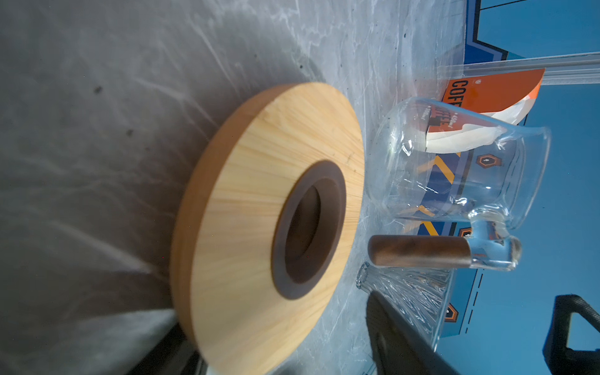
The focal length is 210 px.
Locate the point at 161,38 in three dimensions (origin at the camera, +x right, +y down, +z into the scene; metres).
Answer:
(-0.041, -0.041, 0.060)

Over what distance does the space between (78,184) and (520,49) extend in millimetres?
812

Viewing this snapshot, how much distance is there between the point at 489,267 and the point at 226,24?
0.197 metres

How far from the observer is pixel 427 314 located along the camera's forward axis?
0.194 metres

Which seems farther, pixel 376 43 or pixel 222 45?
pixel 376 43

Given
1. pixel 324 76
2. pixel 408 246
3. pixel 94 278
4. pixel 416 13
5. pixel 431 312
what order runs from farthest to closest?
pixel 416 13
pixel 431 312
pixel 408 246
pixel 324 76
pixel 94 278

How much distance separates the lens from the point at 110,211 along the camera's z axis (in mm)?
60

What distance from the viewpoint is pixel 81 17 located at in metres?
0.047

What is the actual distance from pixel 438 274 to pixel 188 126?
9.36 inches

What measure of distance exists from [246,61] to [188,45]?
0.023 meters

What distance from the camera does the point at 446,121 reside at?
0.582 ft

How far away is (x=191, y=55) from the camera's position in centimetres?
6.7

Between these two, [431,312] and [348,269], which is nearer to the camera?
[431,312]

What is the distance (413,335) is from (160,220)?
0.300ft

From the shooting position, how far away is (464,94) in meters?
0.408

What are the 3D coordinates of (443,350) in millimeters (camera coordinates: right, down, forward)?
(377, 399, 578)

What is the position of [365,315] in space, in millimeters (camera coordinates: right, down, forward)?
(99, 183, 332)

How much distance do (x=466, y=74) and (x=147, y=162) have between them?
0.809 meters

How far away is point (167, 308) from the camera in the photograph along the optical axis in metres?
0.081

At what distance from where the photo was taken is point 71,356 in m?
0.061

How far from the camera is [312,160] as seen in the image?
81mm

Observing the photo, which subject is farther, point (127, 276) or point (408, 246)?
point (408, 246)

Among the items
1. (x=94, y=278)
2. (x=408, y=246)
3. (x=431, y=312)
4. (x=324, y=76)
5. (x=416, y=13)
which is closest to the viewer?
(x=94, y=278)
